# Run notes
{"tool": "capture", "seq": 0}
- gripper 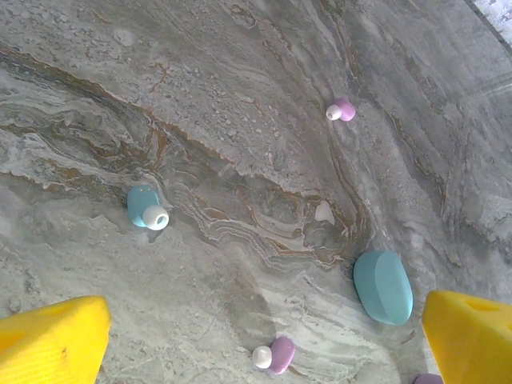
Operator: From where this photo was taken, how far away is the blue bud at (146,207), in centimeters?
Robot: 15.5 centimeters
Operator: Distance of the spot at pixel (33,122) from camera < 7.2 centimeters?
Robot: No
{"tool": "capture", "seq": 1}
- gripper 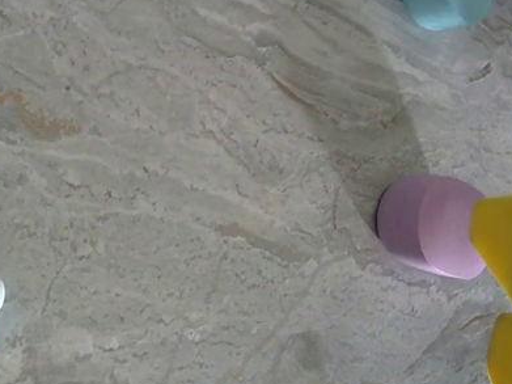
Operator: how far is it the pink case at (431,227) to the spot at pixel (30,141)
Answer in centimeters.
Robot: 15.6 centimeters
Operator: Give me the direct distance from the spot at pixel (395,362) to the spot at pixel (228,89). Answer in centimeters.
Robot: 15.0 centimeters
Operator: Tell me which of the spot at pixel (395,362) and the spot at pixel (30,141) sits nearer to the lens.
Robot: The spot at pixel (30,141)
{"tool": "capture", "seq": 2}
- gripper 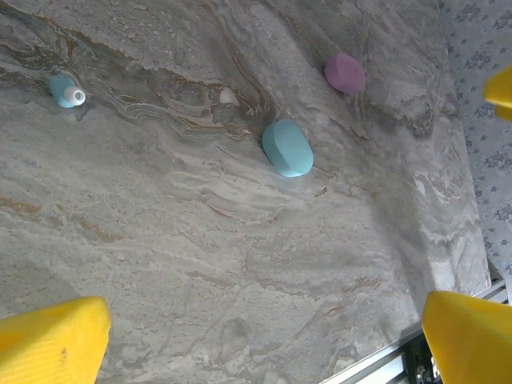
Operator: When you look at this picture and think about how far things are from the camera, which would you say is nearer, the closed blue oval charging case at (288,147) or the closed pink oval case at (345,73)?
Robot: The closed blue oval charging case
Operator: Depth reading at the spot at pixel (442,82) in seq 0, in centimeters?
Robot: 41.2 centimeters
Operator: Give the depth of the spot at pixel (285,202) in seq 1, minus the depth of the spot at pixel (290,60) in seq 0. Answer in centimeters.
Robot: -5.5 centimeters
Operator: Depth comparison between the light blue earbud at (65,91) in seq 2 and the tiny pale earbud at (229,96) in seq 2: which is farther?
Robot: The tiny pale earbud
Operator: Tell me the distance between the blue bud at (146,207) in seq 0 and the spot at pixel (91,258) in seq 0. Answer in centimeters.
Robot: 3.6 centimeters
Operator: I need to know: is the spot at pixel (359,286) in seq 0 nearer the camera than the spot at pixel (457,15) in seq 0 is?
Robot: Yes
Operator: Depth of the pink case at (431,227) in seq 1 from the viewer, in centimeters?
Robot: 21.5 centimeters
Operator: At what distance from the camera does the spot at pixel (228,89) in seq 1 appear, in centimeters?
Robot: 17.7 centimeters
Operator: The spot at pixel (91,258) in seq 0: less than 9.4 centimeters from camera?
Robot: No
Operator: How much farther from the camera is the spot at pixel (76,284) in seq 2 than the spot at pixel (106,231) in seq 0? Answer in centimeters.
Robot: 4.9 centimeters
